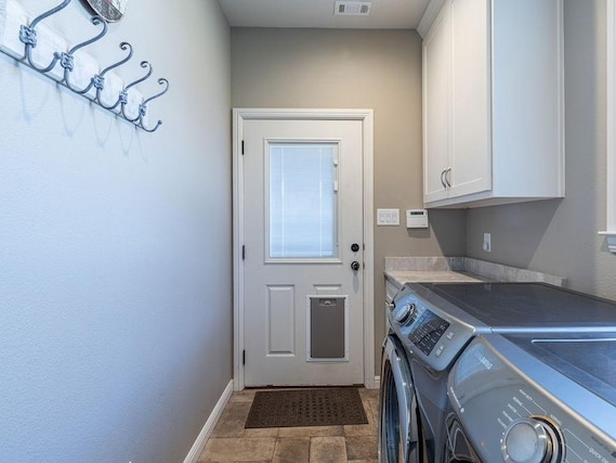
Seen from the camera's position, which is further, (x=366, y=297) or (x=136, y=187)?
(x=366, y=297)

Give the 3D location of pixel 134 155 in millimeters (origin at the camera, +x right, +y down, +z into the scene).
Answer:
(-596, -262, 1179)

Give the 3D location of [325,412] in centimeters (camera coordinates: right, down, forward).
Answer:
(11, 115, 213)

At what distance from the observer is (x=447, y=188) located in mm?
1925

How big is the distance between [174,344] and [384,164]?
5.85 ft

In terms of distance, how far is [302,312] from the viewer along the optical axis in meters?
2.48

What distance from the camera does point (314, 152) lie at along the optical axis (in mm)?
2472

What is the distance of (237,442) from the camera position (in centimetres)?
187

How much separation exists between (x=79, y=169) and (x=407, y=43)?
7.74 feet

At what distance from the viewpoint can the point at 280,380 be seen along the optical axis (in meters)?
2.47

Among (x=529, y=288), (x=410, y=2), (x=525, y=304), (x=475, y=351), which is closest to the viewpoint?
(x=475, y=351)

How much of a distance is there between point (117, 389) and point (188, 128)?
1181mm

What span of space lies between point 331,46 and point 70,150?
2086mm

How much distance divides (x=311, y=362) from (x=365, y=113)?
186cm

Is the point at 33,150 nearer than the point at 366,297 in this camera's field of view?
Yes

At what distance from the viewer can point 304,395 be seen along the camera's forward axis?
7.72 feet

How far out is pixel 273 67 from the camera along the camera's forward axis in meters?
2.44

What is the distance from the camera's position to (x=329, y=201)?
247 centimetres

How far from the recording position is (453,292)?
122cm

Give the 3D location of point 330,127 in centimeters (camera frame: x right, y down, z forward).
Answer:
(17, -76, 245)

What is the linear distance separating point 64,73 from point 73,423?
86 centimetres

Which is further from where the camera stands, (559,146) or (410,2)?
(410,2)

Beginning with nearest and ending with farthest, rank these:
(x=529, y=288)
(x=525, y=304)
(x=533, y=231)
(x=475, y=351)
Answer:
(x=475, y=351) → (x=525, y=304) → (x=529, y=288) → (x=533, y=231)
